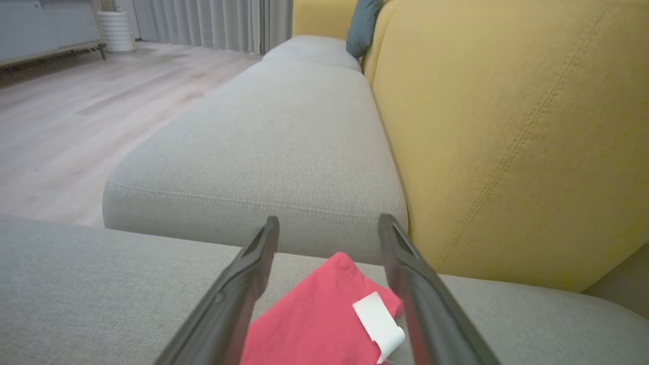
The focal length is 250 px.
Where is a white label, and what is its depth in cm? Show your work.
Pixel: (377, 320)
Edges: (367, 332), (395, 320)
Size in pixels = √((395 − 367)² + (332 − 320)²) = 30 px
Actual size ≈ 2.6 cm
Depth = focal length × actual size ÷ size in pixels = 250 × 2.6 ÷ 30 = 21.7 cm
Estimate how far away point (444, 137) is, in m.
0.40
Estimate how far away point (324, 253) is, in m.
0.42
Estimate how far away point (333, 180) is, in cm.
44.3
